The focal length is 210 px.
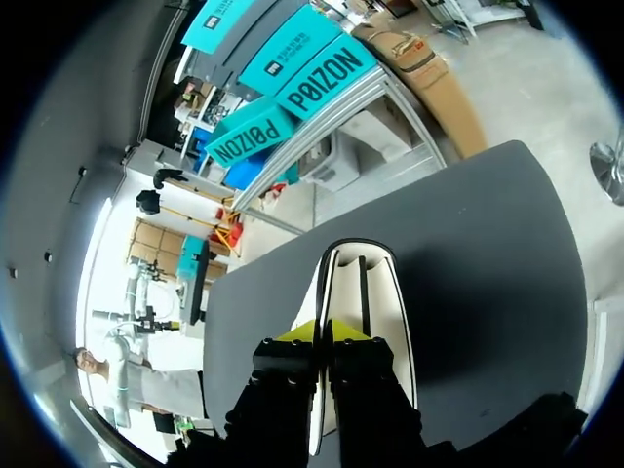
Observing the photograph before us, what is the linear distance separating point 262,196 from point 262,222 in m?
0.36

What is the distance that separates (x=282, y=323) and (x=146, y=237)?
3.50 meters

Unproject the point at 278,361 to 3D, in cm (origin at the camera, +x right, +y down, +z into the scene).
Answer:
(-1.8, 4.9, 7.4)

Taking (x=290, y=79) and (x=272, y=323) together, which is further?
(x=290, y=79)

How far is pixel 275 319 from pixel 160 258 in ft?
10.83

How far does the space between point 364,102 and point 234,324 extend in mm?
816

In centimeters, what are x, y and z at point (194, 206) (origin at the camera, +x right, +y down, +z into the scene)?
(-225.6, -63.5, 313.2)

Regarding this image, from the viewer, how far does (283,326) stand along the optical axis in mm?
370

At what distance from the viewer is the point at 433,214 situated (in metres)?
0.22

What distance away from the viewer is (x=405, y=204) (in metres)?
0.26

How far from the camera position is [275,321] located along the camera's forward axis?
39.7 cm

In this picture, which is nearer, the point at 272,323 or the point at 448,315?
the point at 448,315

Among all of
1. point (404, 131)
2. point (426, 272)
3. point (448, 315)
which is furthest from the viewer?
point (404, 131)

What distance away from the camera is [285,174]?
2078 millimetres

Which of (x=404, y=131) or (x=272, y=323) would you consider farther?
(x=404, y=131)

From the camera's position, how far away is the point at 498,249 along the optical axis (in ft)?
0.49

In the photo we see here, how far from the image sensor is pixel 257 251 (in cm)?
254.4

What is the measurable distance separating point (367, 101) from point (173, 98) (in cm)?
366.6

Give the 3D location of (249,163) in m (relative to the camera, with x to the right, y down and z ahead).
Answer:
(-0.316, -0.344, 0.816)

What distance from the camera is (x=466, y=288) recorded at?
0.548 ft

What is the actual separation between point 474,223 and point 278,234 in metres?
2.17

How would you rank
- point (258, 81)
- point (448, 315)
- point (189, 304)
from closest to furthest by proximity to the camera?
1. point (448, 315)
2. point (258, 81)
3. point (189, 304)

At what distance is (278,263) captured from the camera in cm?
45.5
